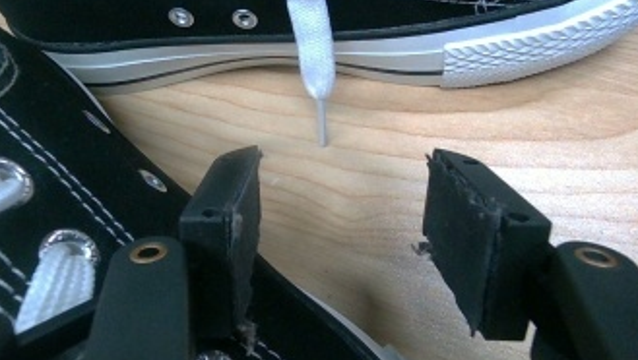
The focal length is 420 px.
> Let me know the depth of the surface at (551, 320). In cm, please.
6.8
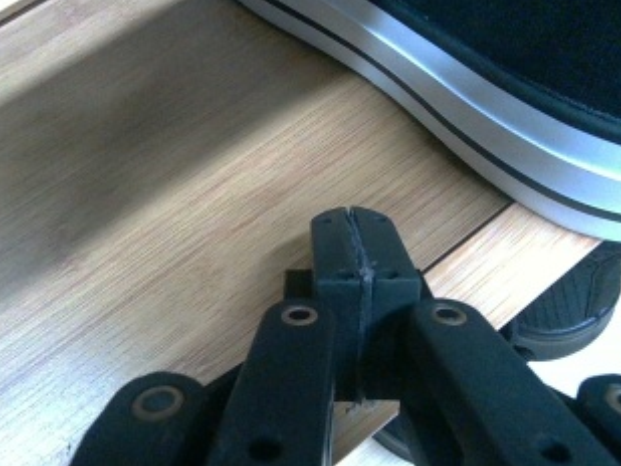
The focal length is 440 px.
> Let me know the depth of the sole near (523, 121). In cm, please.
10.1
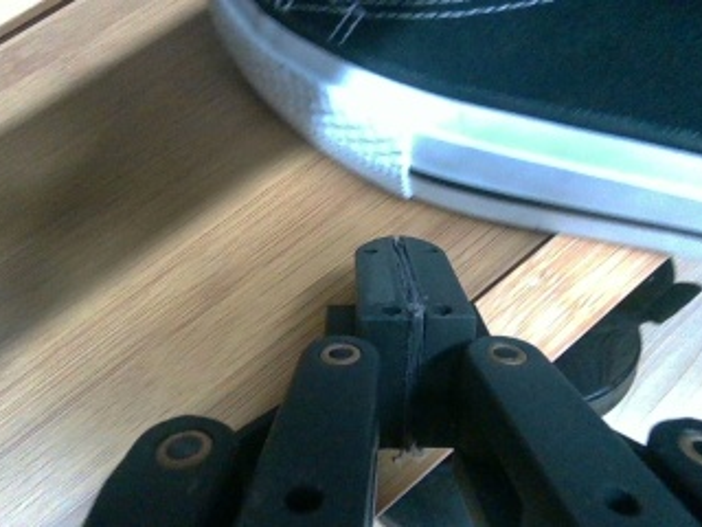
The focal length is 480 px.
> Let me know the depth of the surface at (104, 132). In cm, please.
15.4
